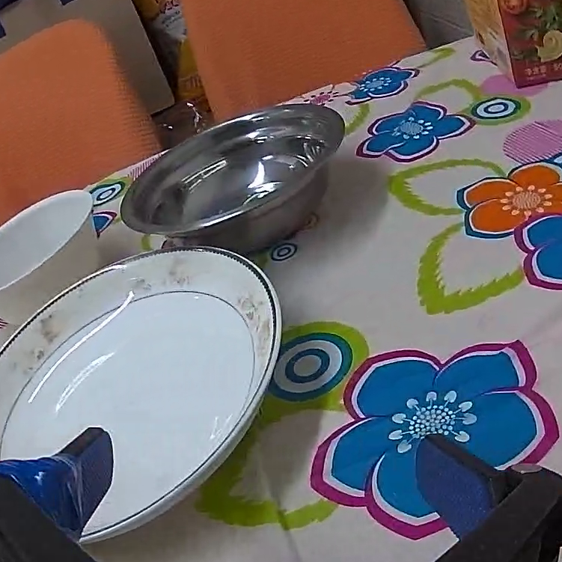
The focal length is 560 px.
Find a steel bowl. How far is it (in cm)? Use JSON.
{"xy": [251, 168], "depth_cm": 36.0}
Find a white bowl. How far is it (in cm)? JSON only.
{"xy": [35, 239], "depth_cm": 39.9}
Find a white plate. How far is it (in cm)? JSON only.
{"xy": [159, 350], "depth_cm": 28.7}
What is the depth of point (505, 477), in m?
0.095
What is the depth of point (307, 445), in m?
0.213
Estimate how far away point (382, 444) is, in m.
0.200
